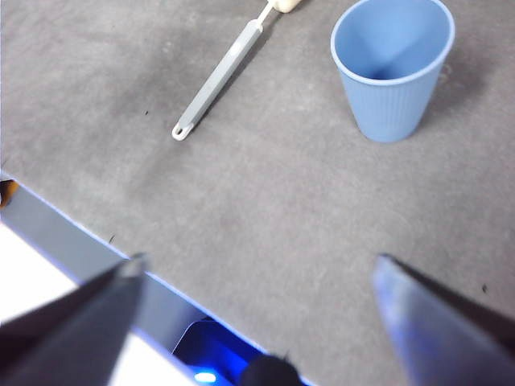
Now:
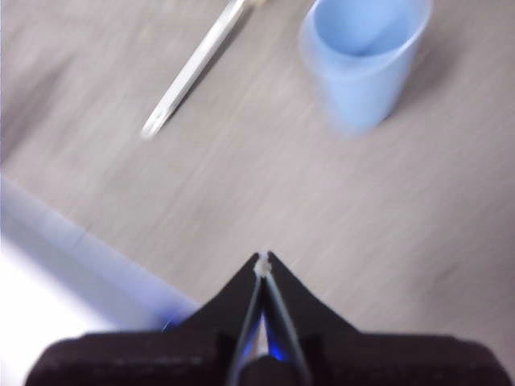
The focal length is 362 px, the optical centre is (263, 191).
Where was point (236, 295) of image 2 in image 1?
on the gripper
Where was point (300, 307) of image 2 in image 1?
on the gripper
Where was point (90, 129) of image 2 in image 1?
[113, 142]
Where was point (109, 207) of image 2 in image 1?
[132, 219]
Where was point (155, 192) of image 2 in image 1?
[177, 205]
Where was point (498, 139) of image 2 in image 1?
out of view
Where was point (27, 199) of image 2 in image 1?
[52, 212]
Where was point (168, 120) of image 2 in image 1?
[190, 132]
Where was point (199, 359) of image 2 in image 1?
on the gripper
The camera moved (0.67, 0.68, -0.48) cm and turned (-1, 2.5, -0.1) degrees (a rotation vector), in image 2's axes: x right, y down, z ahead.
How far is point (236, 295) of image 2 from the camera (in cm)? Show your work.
In image 1: it moves with the camera, so can't triangulate
Depth ≈ 9.7 cm
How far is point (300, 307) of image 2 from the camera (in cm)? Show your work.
In image 1: it moves with the camera, so can't triangulate
Depth ≈ 9.1 cm
